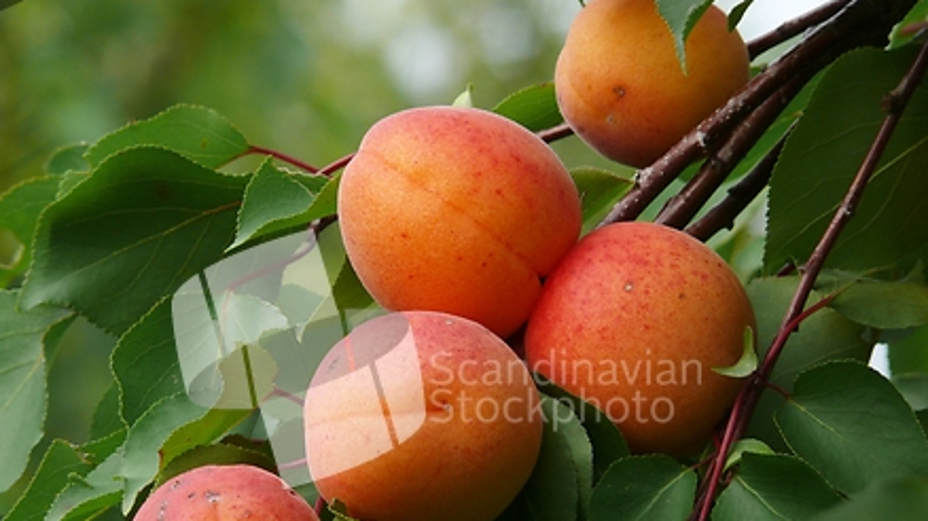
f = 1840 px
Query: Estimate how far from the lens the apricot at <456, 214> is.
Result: Looks like 13.9 in.
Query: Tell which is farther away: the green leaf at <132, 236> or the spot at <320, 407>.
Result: The green leaf at <132, 236>, it's more distant.
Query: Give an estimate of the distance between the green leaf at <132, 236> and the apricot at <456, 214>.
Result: About 3.1 in.
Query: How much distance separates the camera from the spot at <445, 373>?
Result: The camera is 13.2 in from the spot at <445, 373>.
